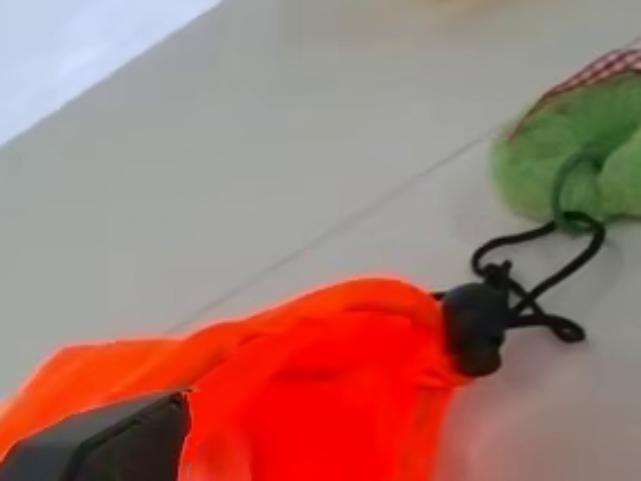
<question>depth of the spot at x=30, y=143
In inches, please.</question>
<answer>26.4 inches.</answer>
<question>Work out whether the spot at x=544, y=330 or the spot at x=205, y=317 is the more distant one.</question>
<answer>The spot at x=205, y=317.</answer>
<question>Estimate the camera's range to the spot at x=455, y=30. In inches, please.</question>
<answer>16.0 inches.</answer>
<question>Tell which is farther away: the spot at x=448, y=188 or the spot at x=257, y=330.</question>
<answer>The spot at x=448, y=188.</answer>
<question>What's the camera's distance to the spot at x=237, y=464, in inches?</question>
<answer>8.3 inches.</answer>
